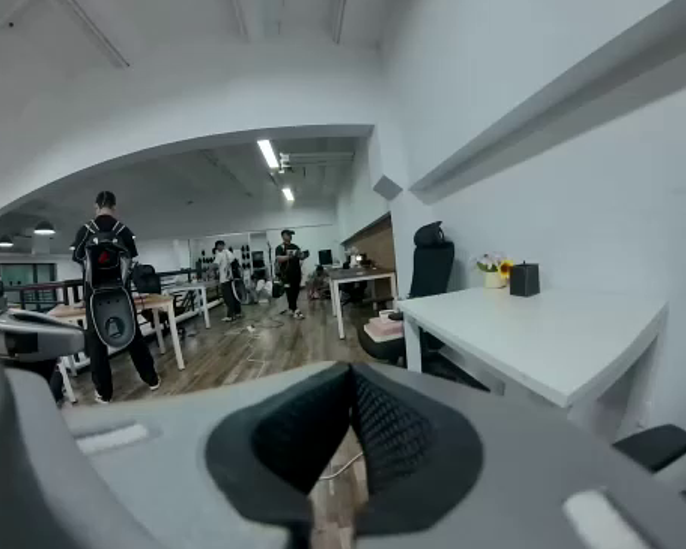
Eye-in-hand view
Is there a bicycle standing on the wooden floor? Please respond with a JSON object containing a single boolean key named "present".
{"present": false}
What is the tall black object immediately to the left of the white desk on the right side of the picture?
It is a black office chair with a headrest.
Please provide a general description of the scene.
The photo shows a bright indoor workspace with white walls, a wood-patterned floor and several desks, seen past the dark jaws of a gripper in the foreground. Three people are standing on the left side and in the background, and the nearest one has his back to the camera and wears equipment on his back. On the right, a white desk against the wall holds flowers and a dark box-like object.
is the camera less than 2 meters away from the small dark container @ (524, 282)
Yes.
